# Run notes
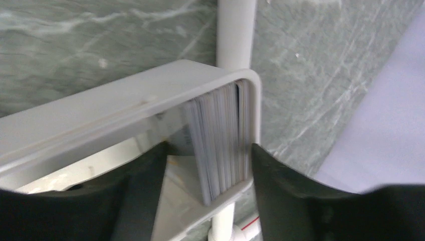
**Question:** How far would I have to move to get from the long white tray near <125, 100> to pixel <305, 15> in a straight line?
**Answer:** Approximately 7.8 in.

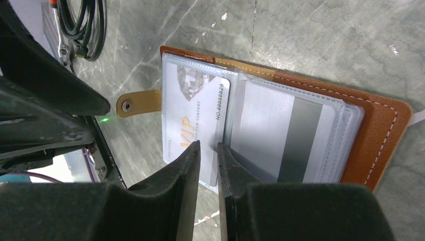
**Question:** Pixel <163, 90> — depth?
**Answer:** 6.7 in.

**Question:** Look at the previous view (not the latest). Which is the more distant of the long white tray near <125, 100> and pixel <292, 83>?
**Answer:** Farther: pixel <292, 83>

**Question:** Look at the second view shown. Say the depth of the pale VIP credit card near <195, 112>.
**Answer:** I'd estimate 6.1 in.

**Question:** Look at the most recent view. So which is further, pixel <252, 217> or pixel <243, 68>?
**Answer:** The farther one is pixel <243, 68>.

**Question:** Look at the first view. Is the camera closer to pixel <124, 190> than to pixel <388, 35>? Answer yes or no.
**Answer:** Yes

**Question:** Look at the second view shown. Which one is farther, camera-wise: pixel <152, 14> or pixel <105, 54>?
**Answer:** Pixel <105, 54>, it's more distant.

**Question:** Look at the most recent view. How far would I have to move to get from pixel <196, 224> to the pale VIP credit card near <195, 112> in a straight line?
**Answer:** I'd say 5.0 in.

